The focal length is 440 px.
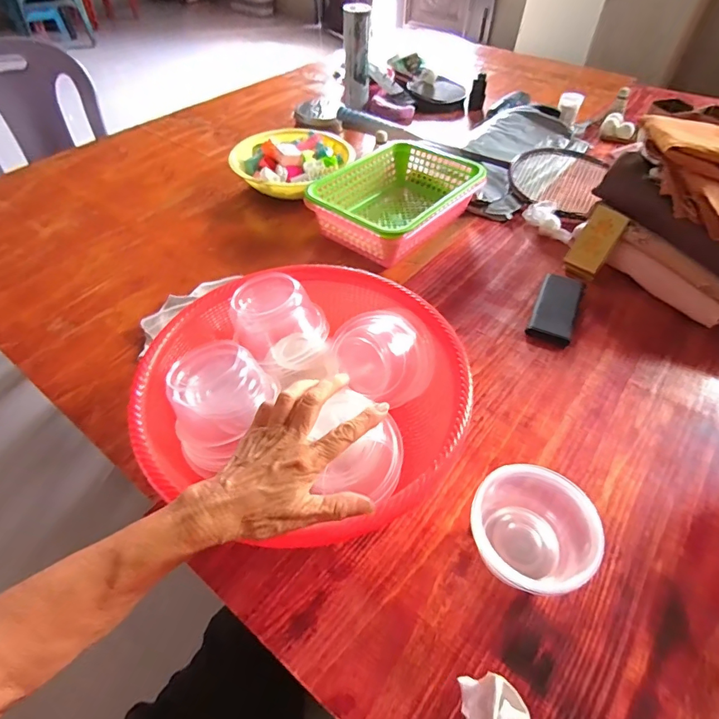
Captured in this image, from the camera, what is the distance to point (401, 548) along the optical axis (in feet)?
1.539

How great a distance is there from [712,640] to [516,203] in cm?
75.5

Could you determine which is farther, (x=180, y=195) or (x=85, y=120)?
(x=85, y=120)

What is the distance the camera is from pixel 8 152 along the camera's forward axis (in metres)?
1.206

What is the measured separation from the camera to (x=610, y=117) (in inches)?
44.24

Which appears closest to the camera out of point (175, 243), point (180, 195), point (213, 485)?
point (213, 485)

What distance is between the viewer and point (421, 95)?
4.109 ft

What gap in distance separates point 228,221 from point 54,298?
1.088 ft

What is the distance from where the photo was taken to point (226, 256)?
2.630 feet

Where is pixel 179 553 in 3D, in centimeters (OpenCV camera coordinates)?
(-12.4, 13.3, 30.5)

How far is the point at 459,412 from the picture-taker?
17.17 inches

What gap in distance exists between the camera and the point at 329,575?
453mm

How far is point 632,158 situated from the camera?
685 millimetres

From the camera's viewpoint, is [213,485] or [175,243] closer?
[213,485]

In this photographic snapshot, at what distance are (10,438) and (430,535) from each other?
1168 millimetres

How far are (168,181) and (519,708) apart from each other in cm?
108.3

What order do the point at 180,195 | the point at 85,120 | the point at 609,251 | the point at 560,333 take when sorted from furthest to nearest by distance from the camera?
1. the point at 85,120
2. the point at 180,195
3. the point at 609,251
4. the point at 560,333

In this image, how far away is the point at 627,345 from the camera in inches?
26.07

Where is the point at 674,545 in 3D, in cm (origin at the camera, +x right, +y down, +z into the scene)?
(33.2, 19.6, 46.8)

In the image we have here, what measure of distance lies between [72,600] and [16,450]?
1.058 m

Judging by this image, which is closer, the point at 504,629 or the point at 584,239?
the point at 504,629

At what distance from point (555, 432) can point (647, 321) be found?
0.924 ft

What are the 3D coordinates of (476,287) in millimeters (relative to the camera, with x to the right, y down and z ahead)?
(197, -121, 745)
